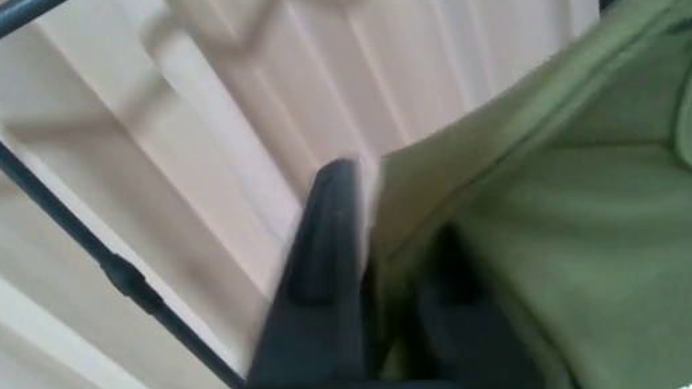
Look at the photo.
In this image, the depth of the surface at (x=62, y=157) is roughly 23.1 inches.
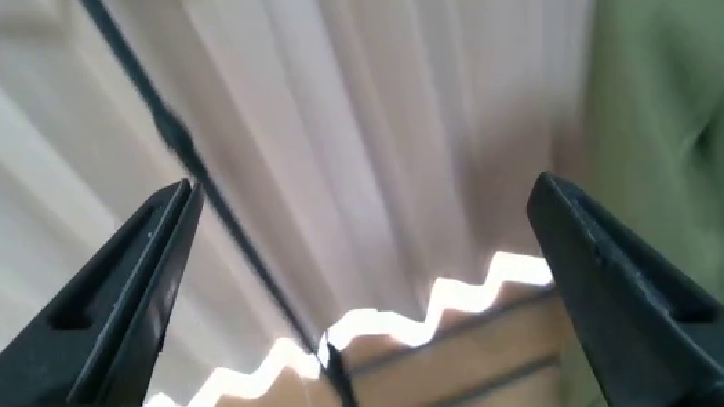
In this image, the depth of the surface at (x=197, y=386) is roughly 45.4 inches.
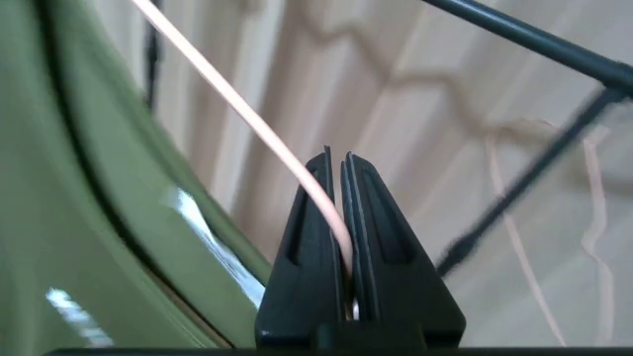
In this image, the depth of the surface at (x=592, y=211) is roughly 23.1 inches.
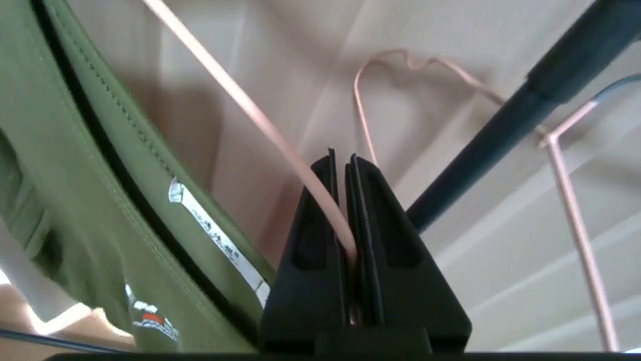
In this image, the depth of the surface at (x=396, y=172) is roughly 17.1 inches.
